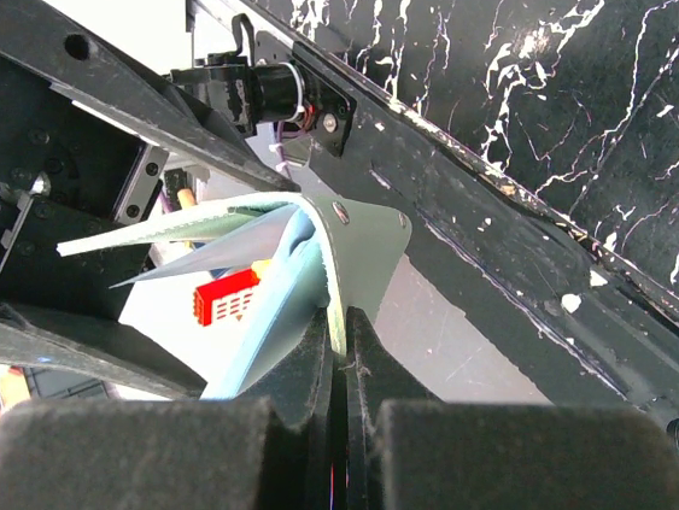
Q1. In this picture, how far from the camera is the spot at pixel <678, 316>, in centimeters? Round it. Tell me briefly.
A1. The estimated depth of the spot at pixel <678, 316> from the camera is 29cm.

Q2. In this picture, how far from the camera is the spot at pixel <333, 212>, in centimeters? Round it. Tell me briefly.
A2. The estimated depth of the spot at pixel <333, 212> from the camera is 14cm.

Q3. In this picture, how far from the camera is the spot at pixel <122, 259>, in centimeters? Round it. Tell me briefly.
A3. The estimated depth of the spot at pixel <122, 259> from the camera is 20cm.

